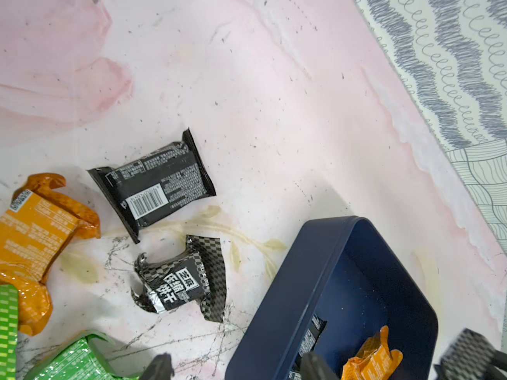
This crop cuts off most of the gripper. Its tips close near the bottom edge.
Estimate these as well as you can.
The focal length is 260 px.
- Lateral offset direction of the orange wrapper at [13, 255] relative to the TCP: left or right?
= left
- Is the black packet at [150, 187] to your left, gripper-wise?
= yes
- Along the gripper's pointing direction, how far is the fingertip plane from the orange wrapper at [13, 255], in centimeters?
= 5.6
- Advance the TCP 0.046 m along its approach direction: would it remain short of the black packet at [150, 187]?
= yes
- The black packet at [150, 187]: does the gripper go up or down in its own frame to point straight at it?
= up
